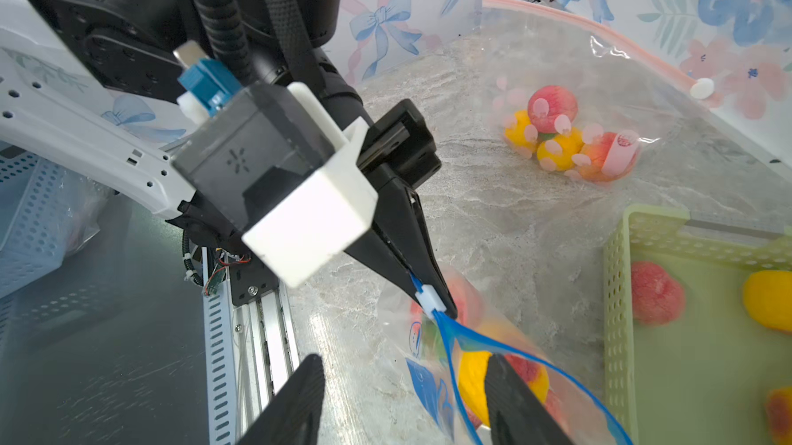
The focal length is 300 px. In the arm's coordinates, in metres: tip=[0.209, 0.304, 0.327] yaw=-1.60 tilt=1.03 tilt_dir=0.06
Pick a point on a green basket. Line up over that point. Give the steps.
Green basket: pixel (693, 373)
Where the gripper would land: (442, 394)
Error right in the image ≈ 0.281 m
Error up in the image ≈ 0.022 m
Image right, in the arm's axes = (cos(yaw), sin(yaw)) = (cos(-1.60), sin(-1.60)) = (-0.029, -1.000)
Image up, in the arm's axes = (-sin(yaw), cos(yaw)) = (1.000, -0.029)
Move = error right × image right + error up × image up = 0.281 × (-0.029, -1.000) + 0.022 × (1.000, -0.029) = (0.014, -0.282) m
Target = tip + move = (0.209, 0.304) + (0.014, -0.282) = (0.223, 0.022) m
Length of the move = √(0.014² + (-0.282)²) = 0.282 m
Lined up already (within 0.02 m)? 0.282 ≥ 0.02, so no
